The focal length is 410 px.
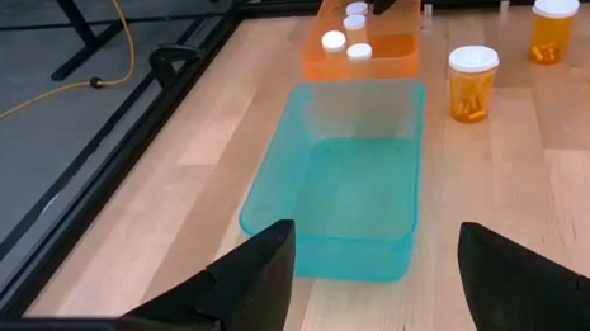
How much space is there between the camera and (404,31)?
501 mm

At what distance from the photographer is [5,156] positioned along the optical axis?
7.200ft

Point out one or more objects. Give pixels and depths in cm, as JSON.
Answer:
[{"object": "teal bin", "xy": [358, 187], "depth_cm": 38.5}]

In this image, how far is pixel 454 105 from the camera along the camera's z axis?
40.9 centimetres

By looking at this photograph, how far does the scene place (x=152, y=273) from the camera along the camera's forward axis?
36.9cm

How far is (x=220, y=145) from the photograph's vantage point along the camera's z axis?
1.567ft

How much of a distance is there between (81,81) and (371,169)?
262.8 cm

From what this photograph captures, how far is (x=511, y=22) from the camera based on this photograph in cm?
53.4

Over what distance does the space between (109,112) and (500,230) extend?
228.5 cm

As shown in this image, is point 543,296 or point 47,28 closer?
point 543,296

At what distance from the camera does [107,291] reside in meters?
0.37

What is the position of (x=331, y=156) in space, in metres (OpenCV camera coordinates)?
(0.039, -0.009, 0.423)

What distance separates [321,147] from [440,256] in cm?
17.5

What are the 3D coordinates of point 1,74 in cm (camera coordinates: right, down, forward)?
(-189.7, -59.5, 290.8)

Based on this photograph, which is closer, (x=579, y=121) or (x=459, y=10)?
(x=579, y=121)

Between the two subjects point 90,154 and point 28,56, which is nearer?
point 90,154

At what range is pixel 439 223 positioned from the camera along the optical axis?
33.6cm

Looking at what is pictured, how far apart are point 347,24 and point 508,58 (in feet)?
0.66
